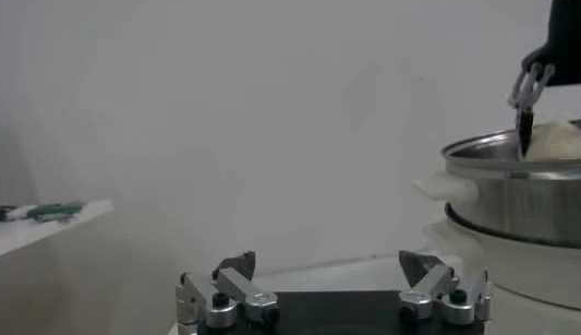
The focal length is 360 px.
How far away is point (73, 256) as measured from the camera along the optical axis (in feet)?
2.439

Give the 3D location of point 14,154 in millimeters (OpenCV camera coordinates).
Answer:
(-538, -25, 723)

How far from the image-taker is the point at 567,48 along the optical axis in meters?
0.357

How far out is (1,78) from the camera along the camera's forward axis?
0.703 m

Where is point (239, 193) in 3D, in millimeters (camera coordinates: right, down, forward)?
(-97, 50, 693)

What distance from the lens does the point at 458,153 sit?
437 millimetres

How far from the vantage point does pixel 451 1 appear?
61.9cm

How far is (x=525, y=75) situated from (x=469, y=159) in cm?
14.0

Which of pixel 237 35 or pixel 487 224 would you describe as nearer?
pixel 487 224

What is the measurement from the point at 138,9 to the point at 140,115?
0.189 meters

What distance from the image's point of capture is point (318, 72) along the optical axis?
2.139 ft

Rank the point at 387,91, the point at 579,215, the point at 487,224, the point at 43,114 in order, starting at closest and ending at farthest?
the point at 579,215 → the point at 487,224 → the point at 387,91 → the point at 43,114

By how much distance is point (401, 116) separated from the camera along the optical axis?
2.132 feet

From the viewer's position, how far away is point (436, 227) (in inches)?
15.76

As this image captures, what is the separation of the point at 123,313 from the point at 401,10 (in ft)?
2.633

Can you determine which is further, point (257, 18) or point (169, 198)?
point (169, 198)

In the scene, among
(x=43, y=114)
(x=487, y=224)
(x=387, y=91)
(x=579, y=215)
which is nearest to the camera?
(x=579, y=215)

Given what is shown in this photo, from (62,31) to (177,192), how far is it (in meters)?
0.360

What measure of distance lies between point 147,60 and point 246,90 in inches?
7.51

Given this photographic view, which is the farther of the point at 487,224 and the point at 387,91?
the point at 387,91

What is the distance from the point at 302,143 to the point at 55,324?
2.125 feet

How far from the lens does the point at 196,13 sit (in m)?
0.656

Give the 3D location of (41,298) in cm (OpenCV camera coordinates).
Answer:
(-51.7, 27.3, 76.4)
